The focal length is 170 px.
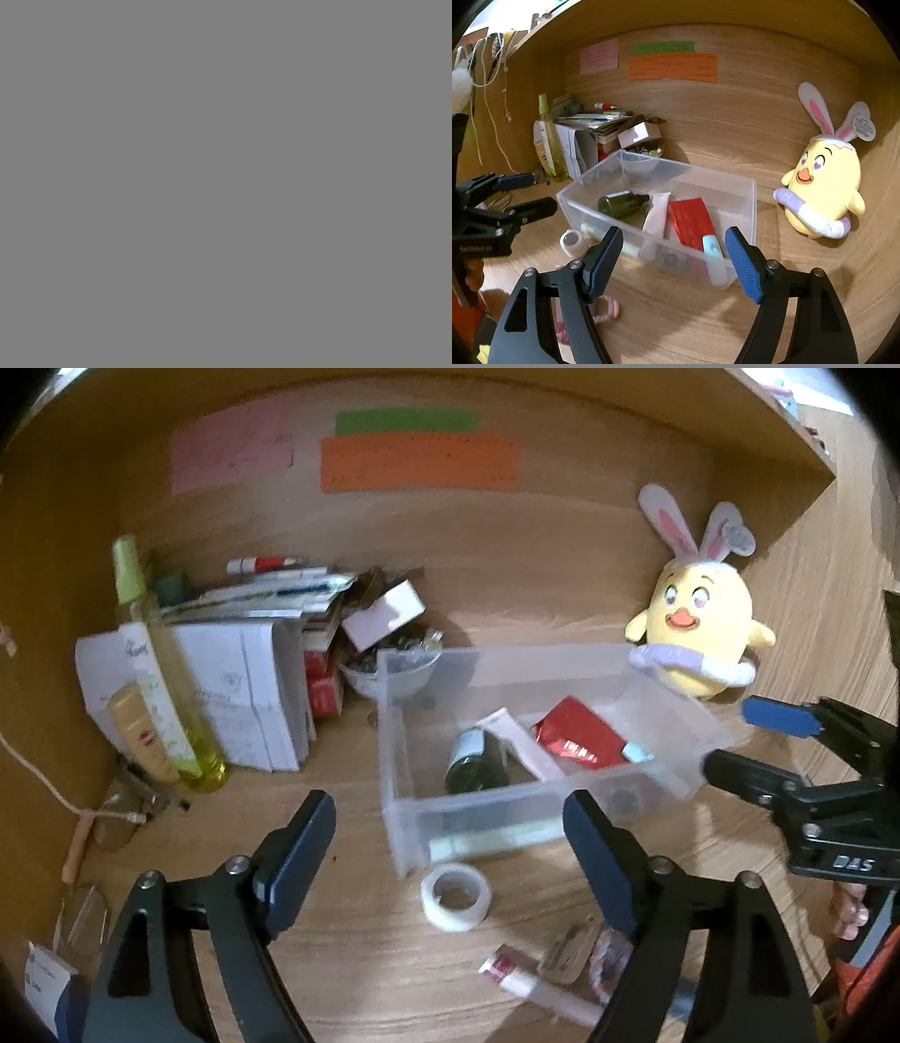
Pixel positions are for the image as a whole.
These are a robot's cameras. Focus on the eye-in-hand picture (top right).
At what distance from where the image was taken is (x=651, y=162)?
312mm

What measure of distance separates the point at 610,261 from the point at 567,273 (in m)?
0.03

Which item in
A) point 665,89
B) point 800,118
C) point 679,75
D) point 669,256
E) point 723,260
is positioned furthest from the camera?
point 665,89

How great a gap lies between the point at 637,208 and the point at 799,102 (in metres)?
0.37

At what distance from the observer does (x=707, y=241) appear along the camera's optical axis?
0.23 metres

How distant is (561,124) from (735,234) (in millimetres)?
391

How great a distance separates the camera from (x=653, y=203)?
0.30 m

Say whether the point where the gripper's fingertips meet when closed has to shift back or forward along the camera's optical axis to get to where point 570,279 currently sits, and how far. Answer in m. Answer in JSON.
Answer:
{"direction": "back", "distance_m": 0.071}

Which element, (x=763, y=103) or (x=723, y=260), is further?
(x=763, y=103)

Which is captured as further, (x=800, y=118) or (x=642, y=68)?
(x=642, y=68)

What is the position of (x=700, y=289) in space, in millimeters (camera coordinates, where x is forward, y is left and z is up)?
(186, -34, -129)

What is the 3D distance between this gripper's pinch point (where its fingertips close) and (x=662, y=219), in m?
0.14

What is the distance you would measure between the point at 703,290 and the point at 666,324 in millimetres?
63

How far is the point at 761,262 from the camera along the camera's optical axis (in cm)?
7.3

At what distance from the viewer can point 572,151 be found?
0.31 m

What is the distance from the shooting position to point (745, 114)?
307mm

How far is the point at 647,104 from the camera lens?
1.228ft

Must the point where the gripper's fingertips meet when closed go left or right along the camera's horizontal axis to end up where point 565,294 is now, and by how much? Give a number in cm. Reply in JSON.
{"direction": "left", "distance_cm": 4.4}

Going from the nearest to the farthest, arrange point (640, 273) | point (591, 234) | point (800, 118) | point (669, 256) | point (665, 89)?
1. point (669, 256)
2. point (640, 273)
3. point (591, 234)
4. point (800, 118)
5. point (665, 89)

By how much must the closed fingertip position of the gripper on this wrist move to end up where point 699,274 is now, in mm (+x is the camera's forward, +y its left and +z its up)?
(45, -29, -63)

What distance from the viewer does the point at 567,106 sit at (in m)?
0.41

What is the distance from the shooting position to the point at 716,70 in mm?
281

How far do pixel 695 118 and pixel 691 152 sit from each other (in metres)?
0.08

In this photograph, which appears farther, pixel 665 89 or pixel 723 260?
pixel 665 89

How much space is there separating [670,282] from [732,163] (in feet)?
0.94

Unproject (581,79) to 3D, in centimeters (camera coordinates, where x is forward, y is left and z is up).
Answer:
(38.9, 27.2, 31.7)

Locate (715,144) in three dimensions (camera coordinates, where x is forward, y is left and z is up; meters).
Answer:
(0.367, -0.094, 0.091)
